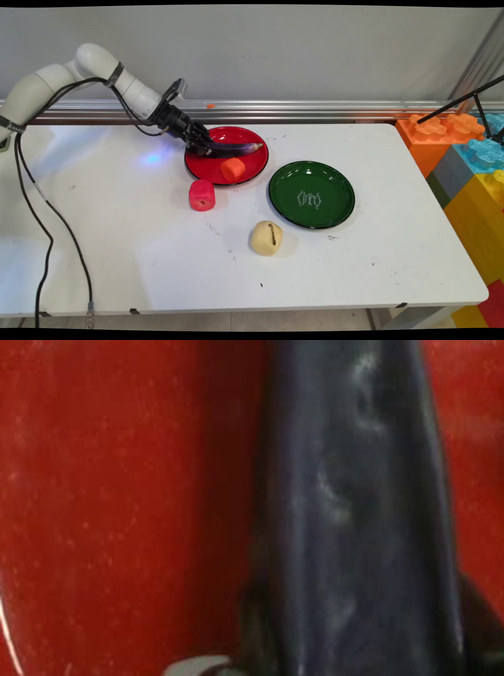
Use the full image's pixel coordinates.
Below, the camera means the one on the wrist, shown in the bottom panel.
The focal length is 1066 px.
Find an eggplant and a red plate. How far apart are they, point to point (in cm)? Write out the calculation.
Eggplant: at (354, 459), depth ≈ 19.1 cm
Red plate: at (16, 512), depth ≈ 22.2 cm
Difference across the image ≈ 6.5 cm
Depth difference = 22.2 - 19.1 = 3.1 cm
Total distance = √(difference across the image² + depth difference²) = √(6.5² + 3.1²) = 7.2 cm
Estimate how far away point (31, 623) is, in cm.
21.1
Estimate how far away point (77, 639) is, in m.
0.21
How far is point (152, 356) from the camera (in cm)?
24.7
